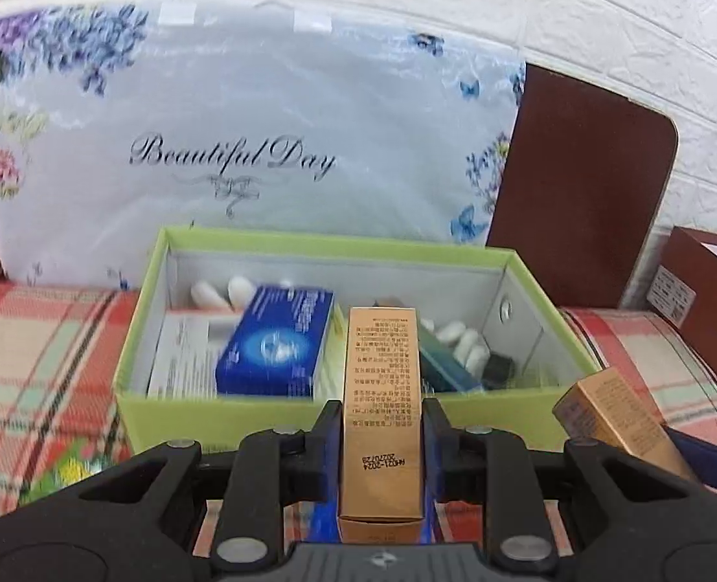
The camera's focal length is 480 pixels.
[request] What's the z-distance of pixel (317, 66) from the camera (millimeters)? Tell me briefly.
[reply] The range from the camera to pixel (317, 66) is 349 millimeters.
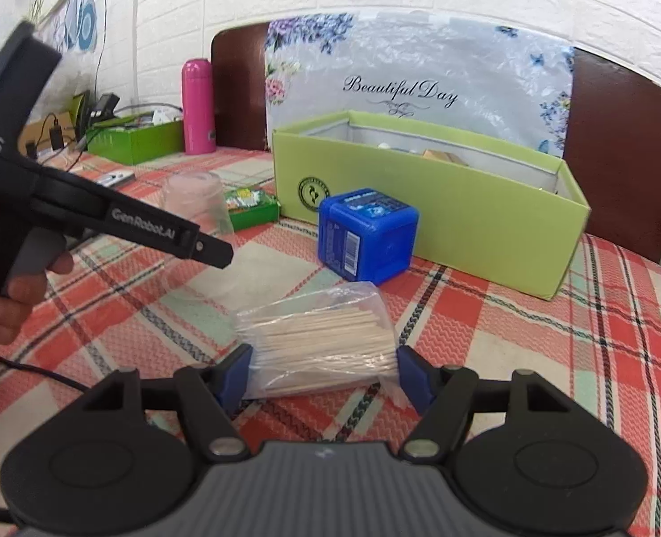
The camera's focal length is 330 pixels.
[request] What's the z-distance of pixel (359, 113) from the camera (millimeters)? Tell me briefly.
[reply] The range from the camera to pixel (359, 113) is 396 millimeters.
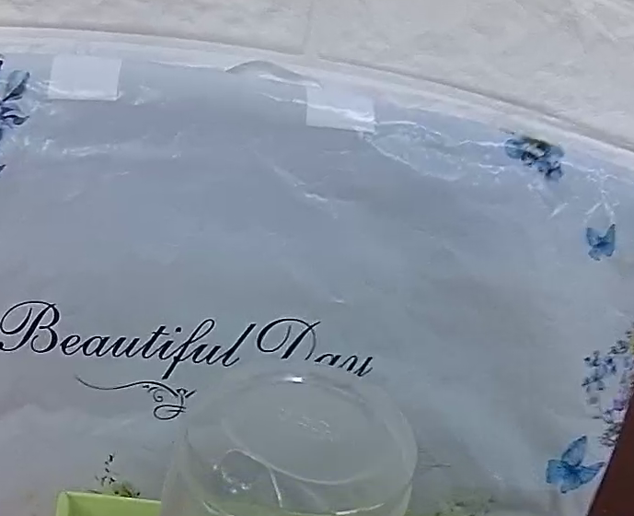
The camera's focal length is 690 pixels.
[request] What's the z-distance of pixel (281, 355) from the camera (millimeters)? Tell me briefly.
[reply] The range from the camera to pixel (281, 355) is 311 millimeters.
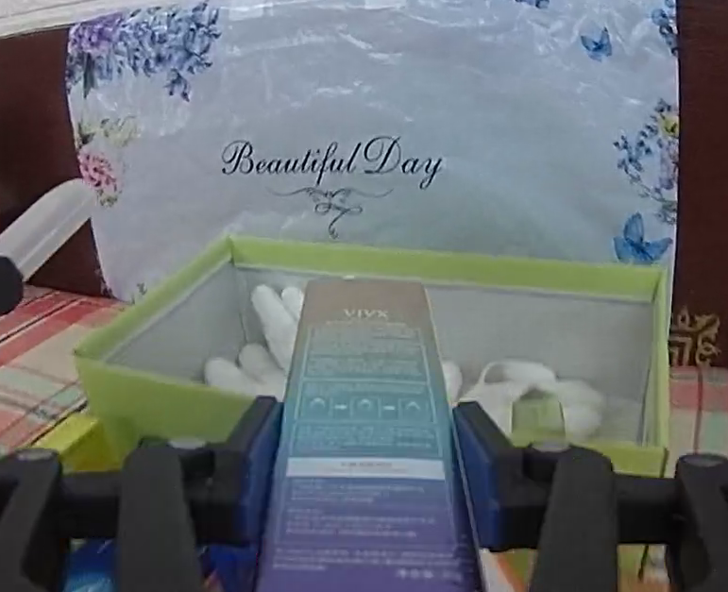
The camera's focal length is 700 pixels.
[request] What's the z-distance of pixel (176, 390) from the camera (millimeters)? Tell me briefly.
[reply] The range from the camera to pixel (176, 390) is 309 millimeters.
